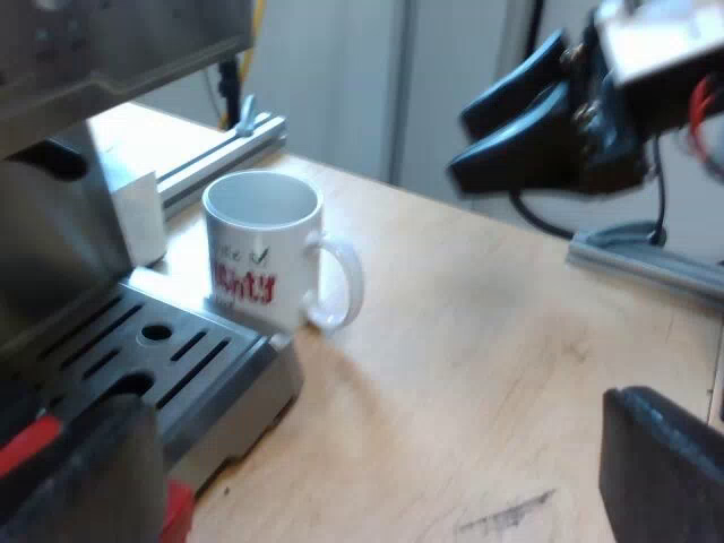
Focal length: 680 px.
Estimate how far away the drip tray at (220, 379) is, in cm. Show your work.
Physical size ≈ 14.0 cm
Edge pixels: (56, 317), (268, 426)
Size in pixels = sqrt((268 - 56)^2 + (426 - 317)^2) = 238 px
Distance from the camera = focal length * physical size / size in pixels = 680 * 14.0 / 238 = 40.0 cm
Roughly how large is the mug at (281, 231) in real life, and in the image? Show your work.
Physical size ≈ 11.6 cm
Edge pixels: (275, 172), (293, 329)
Size in pixels = sqrt((293 - 275)^2 + (329 - 172)^2) = 158 px
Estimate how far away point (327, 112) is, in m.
1.386
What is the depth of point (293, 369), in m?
0.425
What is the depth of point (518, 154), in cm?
34.4
